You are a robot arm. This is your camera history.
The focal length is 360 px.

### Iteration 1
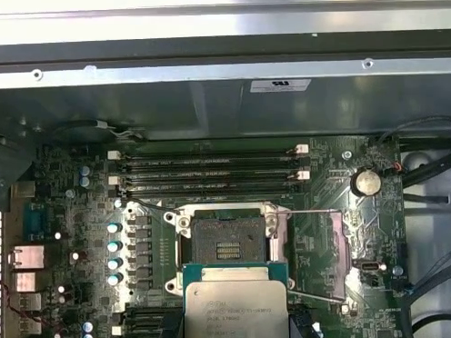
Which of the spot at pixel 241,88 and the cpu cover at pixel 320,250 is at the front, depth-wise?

the spot at pixel 241,88

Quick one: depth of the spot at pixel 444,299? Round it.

approximately 30cm

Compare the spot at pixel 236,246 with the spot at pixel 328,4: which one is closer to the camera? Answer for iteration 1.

the spot at pixel 236,246

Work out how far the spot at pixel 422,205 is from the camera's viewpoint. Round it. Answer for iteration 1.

approximately 31cm


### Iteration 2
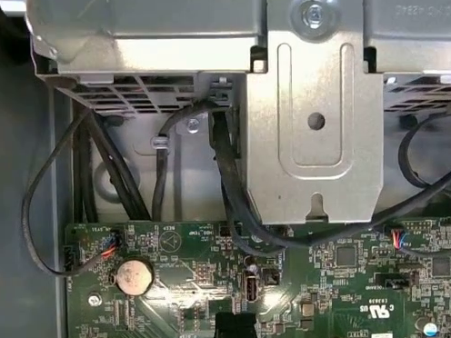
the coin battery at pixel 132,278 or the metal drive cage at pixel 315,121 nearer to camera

the metal drive cage

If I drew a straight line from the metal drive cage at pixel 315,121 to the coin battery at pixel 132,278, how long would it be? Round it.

approximately 13cm

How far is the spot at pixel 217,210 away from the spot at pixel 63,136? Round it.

approximately 10cm


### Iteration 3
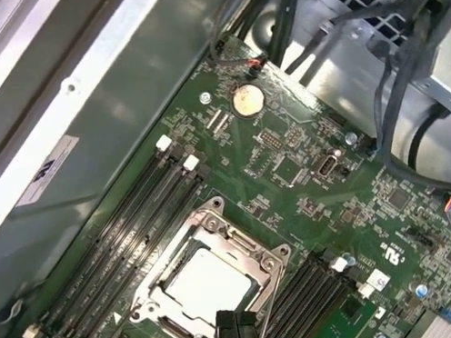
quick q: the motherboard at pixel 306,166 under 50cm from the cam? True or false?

true

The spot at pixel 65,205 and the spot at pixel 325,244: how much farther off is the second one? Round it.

approximately 7cm

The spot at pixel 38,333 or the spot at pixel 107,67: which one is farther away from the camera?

the spot at pixel 38,333

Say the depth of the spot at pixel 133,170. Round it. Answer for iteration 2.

approximately 22cm

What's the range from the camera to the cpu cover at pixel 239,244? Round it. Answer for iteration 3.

approximately 23cm


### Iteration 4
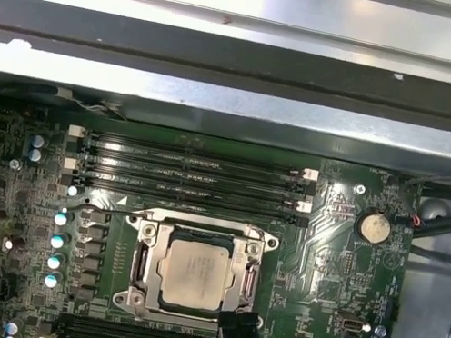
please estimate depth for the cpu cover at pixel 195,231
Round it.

approximately 24cm

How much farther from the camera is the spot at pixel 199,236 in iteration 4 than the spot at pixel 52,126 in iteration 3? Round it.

15cm


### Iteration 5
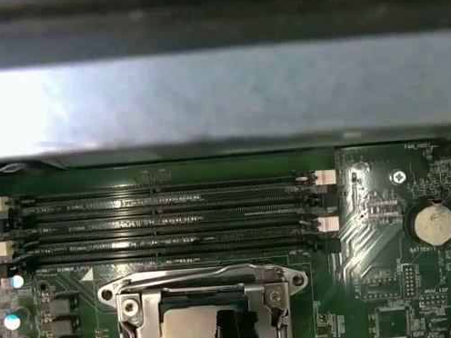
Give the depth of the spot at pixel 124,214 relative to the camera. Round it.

approximately 17cm

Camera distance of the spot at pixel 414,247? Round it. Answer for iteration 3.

approximately 25cm

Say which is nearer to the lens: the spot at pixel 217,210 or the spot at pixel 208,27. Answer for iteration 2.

the spot at pixel 208,27

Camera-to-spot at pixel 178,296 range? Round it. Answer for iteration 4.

approximately 23cm

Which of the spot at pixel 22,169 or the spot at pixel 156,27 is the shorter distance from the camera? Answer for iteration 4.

the spot at pixel 156,27

